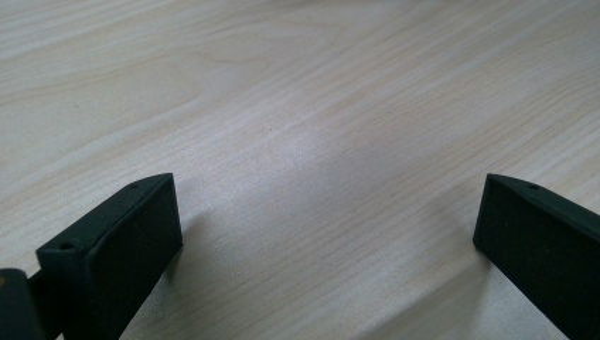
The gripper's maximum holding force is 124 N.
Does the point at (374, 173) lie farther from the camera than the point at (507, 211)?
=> Yes
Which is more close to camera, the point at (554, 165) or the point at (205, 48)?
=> The point at (554, 165)
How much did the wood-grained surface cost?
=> I can't tell its cost from the photo.
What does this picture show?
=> Two dark gripper fingers are held apart over a pale, wood-grained surface with nothing between them.
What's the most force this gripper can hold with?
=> Its maximum holding force is 124 N.
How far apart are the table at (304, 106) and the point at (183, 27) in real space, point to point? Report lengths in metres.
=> 0.075 meters
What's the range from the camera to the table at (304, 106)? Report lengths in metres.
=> 0.125 meters
